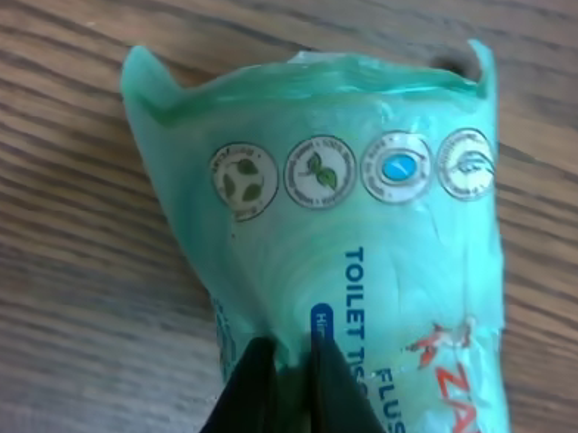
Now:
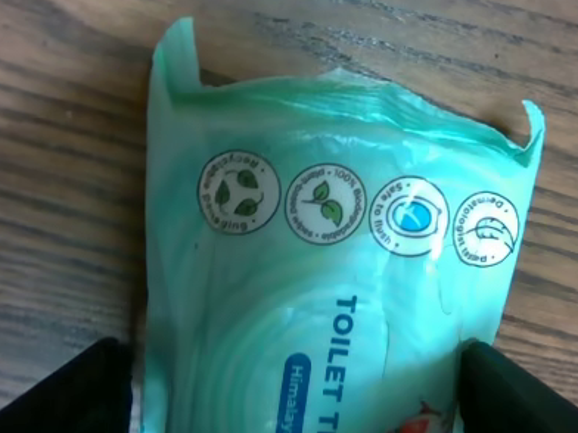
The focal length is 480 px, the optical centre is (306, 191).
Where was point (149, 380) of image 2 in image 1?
moved
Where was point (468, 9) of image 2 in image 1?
out of view
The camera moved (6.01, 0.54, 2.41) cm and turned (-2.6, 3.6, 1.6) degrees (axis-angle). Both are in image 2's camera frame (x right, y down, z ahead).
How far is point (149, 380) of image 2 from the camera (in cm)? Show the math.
In image 1: it moved, so can't triangulate
Depth by eye ≈ 8.7 cm
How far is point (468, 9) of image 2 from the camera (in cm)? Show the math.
In image 1: out of view, so can't triangulate
Depth by eye ≈ 10.3 cm
